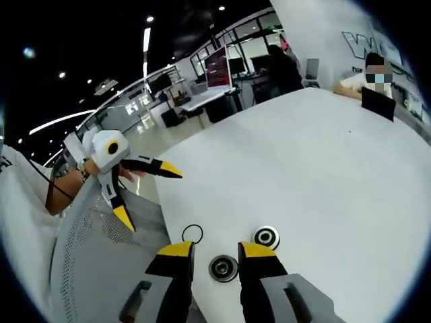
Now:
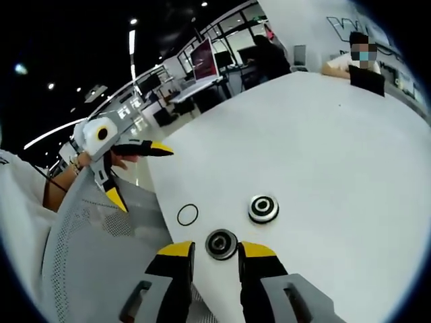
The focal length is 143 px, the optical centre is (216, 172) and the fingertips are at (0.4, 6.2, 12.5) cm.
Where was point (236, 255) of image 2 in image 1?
[237, 277]
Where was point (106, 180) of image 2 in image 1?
[113, 196]
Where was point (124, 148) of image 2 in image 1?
[133, 163]
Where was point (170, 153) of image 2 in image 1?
[179, 176]
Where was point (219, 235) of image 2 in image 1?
[222, 261]
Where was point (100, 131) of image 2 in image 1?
[111, 145]
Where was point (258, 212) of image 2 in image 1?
[261, 243]
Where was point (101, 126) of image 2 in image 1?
[112, 140]
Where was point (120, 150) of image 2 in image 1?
[129, 165]
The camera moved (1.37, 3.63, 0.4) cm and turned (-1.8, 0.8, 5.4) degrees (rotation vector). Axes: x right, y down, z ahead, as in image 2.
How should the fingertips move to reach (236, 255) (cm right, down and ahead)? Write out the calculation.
Same point in image 1: (237, 277)
Lens distortion: too large to triangulate
Depth by eye ≈ 16.4 cm
Right of the camera ≈ 2.6 cm
Down from the camera ≈ 10.8 cm
Offset = (right, down, depth) - fingertips = (2.6, 10.8, 16.4) - (0.4, 6.2, 12.5) = (2.2, 4.6, 3.9) cm
Is that point where the fingertips would close? no
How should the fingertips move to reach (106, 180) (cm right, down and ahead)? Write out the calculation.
Same point in image 1: (113, 196)
Lens distortion: too large to triangulate
Depth by eye ≈ 19.1 cm
Right of the camera ≈ -19.0 cm
Down from the camera ≈ 1.4 cm
Offset = (right, down, depth) - fingertips = (-19.0, 1.4, 19.1) - (0.4, 6.2, 12.5) = (-19.4, -4.8, 6.6) cm
Is that point where the fingertips would close? no
